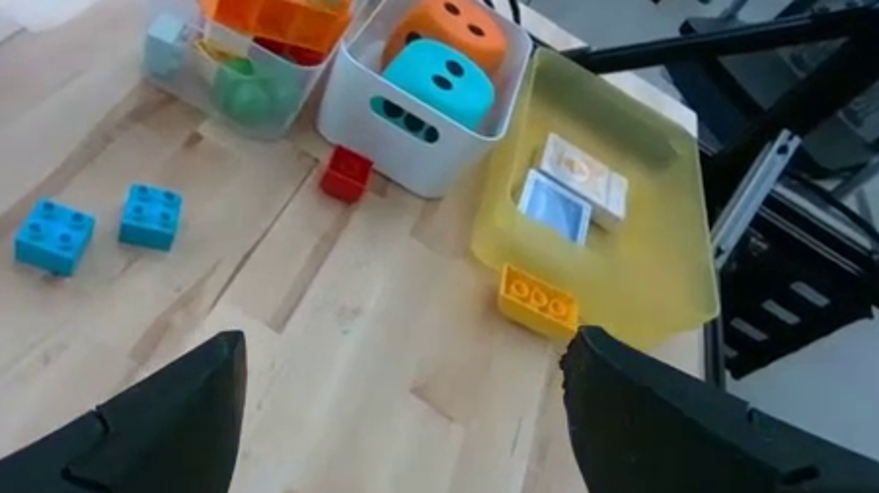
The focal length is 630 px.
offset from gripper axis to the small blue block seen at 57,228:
Left 17 centimeters, then down 6 centimeters.
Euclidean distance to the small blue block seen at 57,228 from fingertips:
30 centimeters.
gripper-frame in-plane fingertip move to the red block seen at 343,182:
Left 1 centimeter, then down 6 centimeters.
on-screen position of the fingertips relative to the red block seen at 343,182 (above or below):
Below.
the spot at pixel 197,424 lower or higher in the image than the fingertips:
Lower.
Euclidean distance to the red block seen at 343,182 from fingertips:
36 centimeters.
